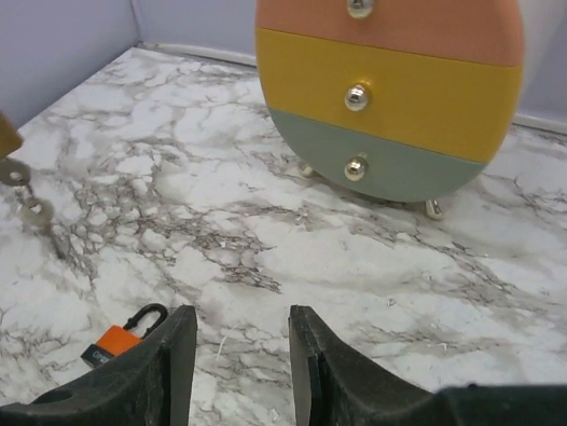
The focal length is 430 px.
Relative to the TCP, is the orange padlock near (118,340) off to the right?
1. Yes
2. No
2.
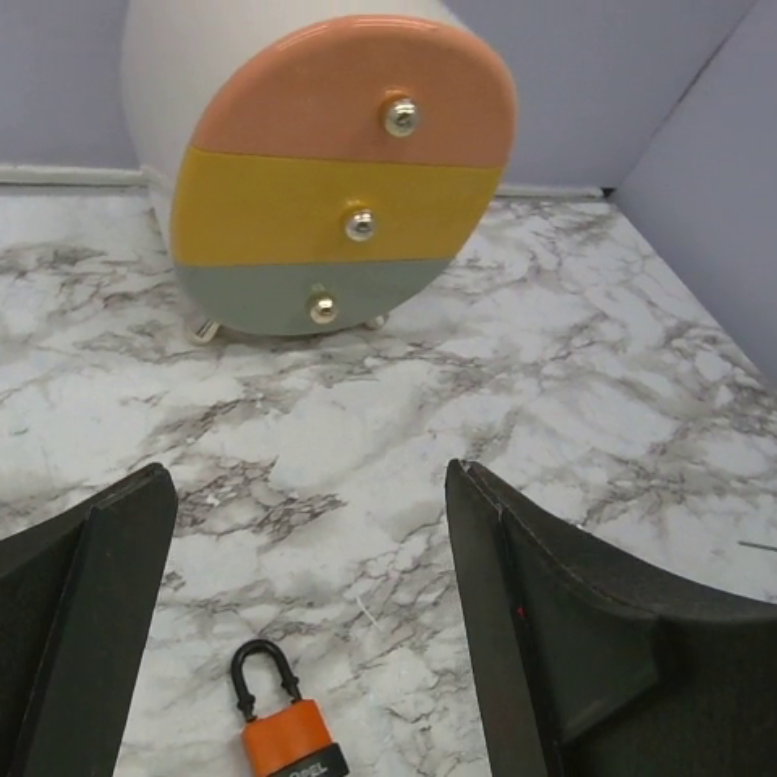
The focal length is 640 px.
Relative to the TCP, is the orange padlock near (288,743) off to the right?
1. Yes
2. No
2.
